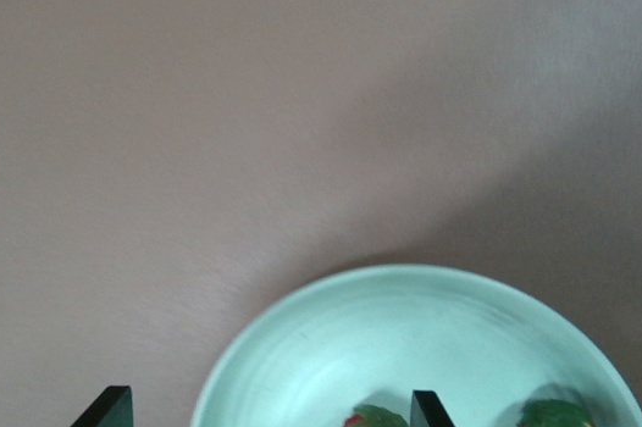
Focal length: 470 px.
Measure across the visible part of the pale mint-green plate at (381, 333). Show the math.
Actual span: about 17.8 cm
Edge pixels: (200, 397), (630, 392)
Span in the image = sqrt((630 - 200)^2 + (397 - 392)^2) = 430 px
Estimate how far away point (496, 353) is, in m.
0.208
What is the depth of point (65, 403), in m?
0.253
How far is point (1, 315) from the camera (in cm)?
25.6
